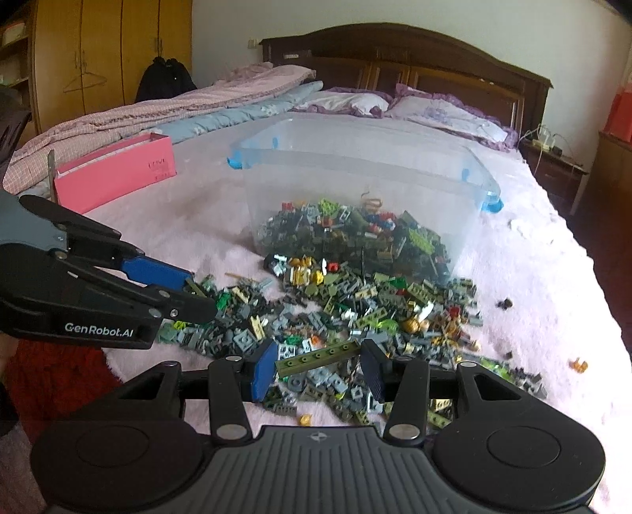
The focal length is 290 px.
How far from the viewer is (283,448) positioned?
0.052 meters

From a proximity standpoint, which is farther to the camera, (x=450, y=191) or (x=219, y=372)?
(x=450, y=191)

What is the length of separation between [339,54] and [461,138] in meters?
1.122

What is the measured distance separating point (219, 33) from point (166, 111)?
188.7 cm

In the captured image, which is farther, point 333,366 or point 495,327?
point 495,327

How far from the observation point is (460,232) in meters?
0.273

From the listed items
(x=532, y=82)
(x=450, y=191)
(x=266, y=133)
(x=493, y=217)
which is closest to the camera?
(x=450, y=191)

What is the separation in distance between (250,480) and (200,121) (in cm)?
127.7

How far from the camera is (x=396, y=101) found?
5.013ft

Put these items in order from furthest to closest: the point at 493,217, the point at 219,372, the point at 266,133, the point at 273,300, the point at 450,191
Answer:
the point at 493,217, the point at 266,133, the point at 273,300, the point at 450,191, the point at 219,372

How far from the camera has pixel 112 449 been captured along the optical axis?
0.041 m

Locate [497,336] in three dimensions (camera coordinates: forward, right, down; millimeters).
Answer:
(268, 190, 64)

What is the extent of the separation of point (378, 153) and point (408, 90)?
1552 millimetres

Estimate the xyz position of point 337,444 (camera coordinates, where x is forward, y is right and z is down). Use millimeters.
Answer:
(53, 4, 35)

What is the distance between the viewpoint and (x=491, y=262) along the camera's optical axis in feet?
1.229

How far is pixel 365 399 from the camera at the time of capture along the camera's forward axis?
215 mm

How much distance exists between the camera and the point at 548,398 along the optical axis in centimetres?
19.9

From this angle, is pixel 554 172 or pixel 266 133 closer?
pixel 266 133

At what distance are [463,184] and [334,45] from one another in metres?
2.078

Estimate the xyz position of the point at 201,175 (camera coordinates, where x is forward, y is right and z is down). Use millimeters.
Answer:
(578, -256, -218)

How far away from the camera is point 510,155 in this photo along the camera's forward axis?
1.098 meters

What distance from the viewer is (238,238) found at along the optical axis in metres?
0.384

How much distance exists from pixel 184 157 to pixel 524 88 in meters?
1.943
